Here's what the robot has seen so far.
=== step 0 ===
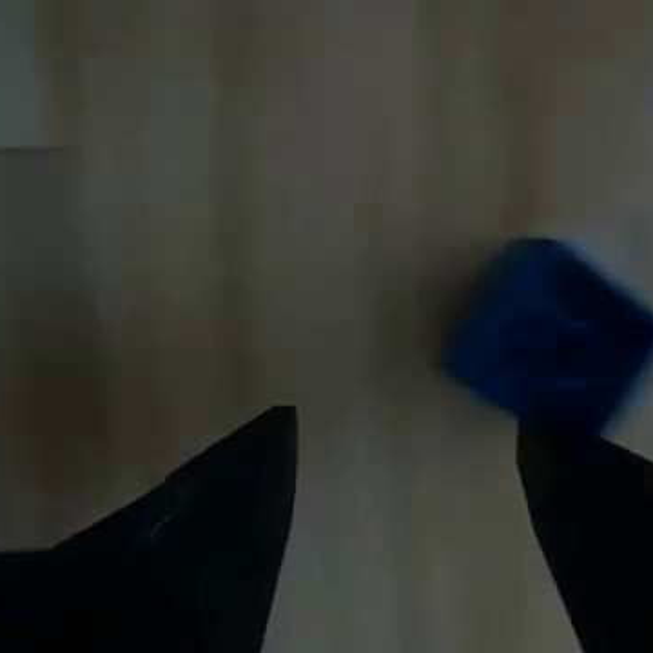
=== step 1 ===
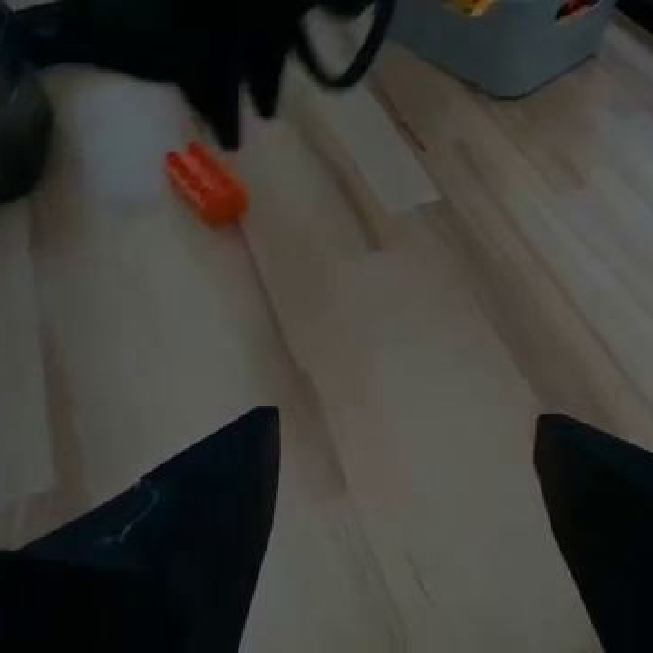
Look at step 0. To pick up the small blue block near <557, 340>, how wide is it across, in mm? About 38 millimetres.
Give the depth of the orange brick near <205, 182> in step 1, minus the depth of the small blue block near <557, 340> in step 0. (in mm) 286 millimetres.
